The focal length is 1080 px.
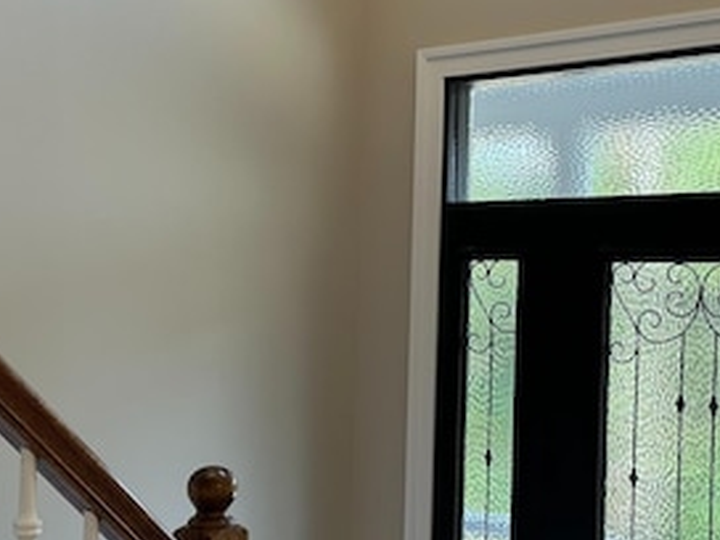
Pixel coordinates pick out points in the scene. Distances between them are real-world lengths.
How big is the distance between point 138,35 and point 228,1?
0.34 metres

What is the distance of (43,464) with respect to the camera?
1504mm

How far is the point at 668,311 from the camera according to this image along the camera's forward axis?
2.75 meters

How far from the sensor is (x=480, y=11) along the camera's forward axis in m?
3.14

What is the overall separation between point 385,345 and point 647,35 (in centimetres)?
117

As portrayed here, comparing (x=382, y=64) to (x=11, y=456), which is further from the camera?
(x=382, y=64)

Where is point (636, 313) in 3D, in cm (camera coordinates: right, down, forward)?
(74, 12, 281)

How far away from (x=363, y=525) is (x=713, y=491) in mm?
1103

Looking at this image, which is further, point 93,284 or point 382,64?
point 382,64

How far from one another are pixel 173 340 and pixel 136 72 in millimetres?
671

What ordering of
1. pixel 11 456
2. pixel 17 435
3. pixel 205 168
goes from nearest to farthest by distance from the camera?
pixel 17 435 < pixel 11 456 < pixel 205 168

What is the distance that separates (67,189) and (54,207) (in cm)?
6

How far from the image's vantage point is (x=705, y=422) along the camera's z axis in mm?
2680

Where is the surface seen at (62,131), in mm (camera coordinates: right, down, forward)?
(-684, -317, 2553)

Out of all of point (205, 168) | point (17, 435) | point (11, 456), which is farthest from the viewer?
point (205, 168)

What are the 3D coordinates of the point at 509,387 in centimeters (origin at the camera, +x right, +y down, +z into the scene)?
(43, 34, 305)

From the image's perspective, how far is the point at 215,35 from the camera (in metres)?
2.93

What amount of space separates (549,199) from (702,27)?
1.99ft

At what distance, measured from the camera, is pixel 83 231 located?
2.59 m

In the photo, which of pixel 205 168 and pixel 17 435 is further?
pixel 205 168

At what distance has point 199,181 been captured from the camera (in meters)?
2.87

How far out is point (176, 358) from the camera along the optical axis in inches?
110

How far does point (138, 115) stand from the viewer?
2725 millimetres
